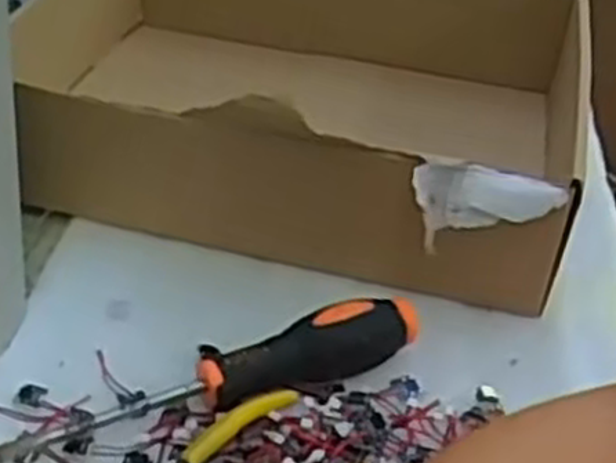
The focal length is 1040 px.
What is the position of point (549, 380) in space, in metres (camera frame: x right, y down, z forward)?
(0.113, 0.070, 0.506)

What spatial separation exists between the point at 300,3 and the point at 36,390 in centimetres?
37.7

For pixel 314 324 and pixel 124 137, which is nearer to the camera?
pixel 314 324

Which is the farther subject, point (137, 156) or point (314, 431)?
point (137, 156)

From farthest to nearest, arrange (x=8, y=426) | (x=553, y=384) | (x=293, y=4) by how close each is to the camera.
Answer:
1. (x=293, y=4)
2. (x=553, y=384)
3. (x=8, y=426)

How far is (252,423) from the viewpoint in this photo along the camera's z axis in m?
0.444

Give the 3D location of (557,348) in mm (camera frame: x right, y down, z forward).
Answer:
(121, 57, 523)

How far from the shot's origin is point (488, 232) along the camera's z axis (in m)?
0.504

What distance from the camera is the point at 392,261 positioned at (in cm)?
53.8

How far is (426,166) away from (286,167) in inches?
2.74

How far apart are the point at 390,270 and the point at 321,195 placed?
0.186 ft

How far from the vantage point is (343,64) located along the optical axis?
0.754m

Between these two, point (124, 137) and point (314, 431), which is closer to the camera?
point (314, 431)

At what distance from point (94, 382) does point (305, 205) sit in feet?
0.457

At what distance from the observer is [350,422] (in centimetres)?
45.2

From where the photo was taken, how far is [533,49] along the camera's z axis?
72.1 centimetres

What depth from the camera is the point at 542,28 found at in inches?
28.04

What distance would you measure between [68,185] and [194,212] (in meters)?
0.070

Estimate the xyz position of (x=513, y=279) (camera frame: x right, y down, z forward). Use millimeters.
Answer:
(100, 24, 525)

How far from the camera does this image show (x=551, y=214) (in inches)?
19.69

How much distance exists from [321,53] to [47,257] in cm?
28.9

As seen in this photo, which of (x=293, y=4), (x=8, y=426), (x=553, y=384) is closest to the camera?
(x=8, y=426)

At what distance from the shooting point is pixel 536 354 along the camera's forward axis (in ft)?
1.695
